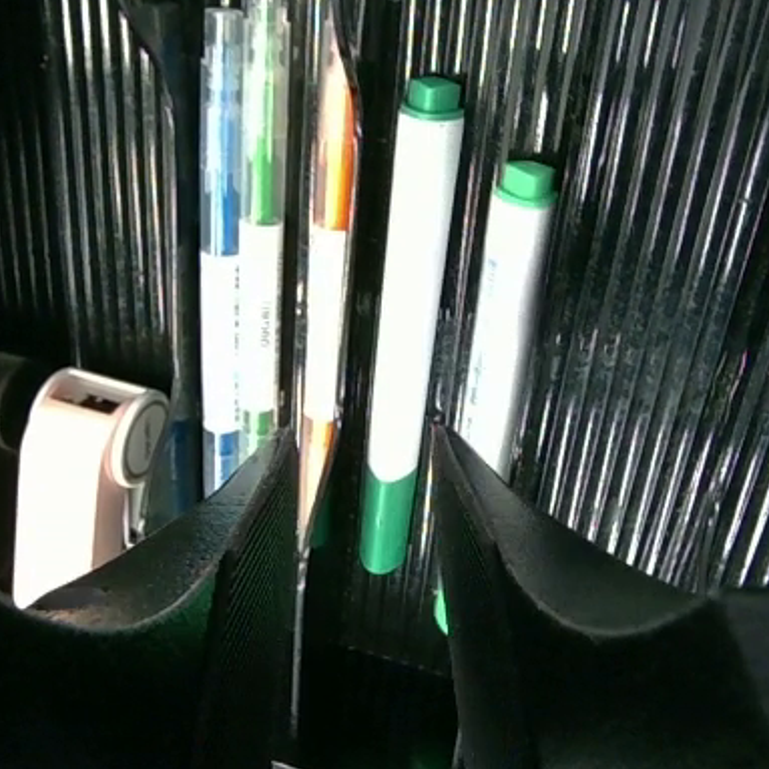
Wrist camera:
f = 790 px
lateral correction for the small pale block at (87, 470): Left by 0.068 metres.
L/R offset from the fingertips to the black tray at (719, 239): Right by 0.069 metres.
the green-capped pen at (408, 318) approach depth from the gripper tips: 0.031 metres.
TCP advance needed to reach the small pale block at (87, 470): 0.014 metres.
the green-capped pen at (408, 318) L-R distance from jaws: Right by 0.009 metres.
